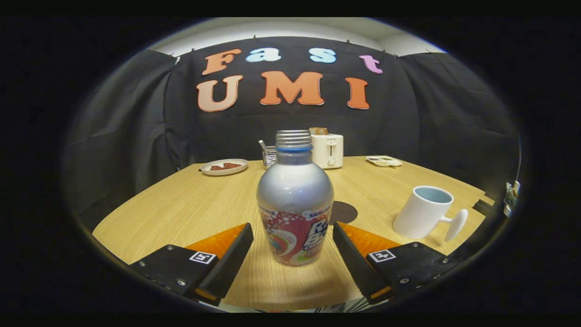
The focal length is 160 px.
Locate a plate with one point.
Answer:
(223, 167)

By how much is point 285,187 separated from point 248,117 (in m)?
0.688

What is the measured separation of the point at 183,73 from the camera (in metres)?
0.593

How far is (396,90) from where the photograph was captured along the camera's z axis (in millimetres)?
624

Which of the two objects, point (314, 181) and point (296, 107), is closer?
point (314, 181)

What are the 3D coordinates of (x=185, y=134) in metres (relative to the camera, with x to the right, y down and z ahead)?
(-0.568, -0.193, 0.712)

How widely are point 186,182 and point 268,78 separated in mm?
624

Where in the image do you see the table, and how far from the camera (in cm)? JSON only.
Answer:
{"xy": [177, 208], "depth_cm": 25.0}

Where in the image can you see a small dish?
[384,161]

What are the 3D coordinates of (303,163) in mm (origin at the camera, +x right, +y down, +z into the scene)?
(9, 0, 108)

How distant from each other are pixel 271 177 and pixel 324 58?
2.681 ft

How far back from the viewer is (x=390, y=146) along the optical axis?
720 mm

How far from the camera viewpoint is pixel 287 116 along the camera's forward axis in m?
0.704

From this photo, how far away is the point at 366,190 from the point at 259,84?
67.8cm

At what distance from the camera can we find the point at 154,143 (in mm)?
603

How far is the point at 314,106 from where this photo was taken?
27.01 inches

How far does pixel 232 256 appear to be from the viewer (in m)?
0.084

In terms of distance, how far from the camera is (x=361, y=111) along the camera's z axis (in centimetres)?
67.8

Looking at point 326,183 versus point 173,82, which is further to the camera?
point 173,82

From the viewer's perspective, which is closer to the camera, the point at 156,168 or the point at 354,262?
the point at 354,262
